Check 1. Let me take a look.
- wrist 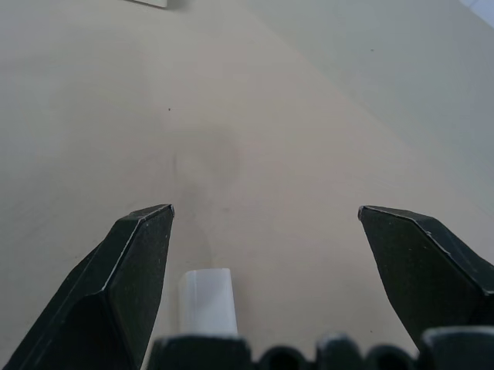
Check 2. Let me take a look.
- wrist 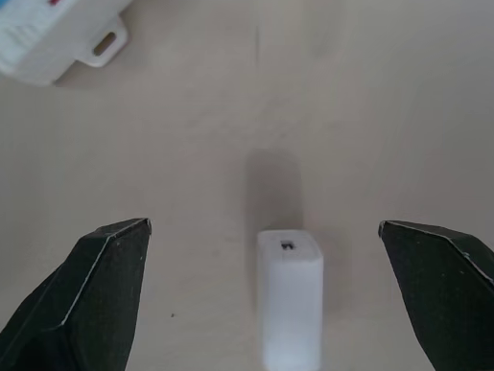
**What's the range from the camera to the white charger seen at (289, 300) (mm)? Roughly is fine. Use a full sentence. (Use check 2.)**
The white charger seen at (289, 300) appears at a camera distance of 138 mm.

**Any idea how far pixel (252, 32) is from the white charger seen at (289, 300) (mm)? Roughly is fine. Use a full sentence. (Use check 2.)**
The white charger seen at (289, 300) lies at a distance from pixel (252, 32) of about 103 mm.

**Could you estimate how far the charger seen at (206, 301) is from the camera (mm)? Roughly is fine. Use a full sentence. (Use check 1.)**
The z-distance from the camera to the charger seen at (206, 301) is 131 mm.

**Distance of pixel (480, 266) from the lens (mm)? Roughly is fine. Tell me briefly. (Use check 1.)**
Along the camera's viewing axis, pixel (480, 266) is 62 mm out.

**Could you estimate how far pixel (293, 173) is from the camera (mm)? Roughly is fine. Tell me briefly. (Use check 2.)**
The image puts pixel (293, 173) at a depth of 160 mm.

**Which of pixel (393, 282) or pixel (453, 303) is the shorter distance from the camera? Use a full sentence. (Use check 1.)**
For pixel (393, 282) versus pixel (453, 303), closer to the camera is pixel (453, 303).

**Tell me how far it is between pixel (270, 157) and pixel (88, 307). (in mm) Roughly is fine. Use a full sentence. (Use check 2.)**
The segment joining pixel (270, 157) and pixel (88, 307) has a length of 106 mm.

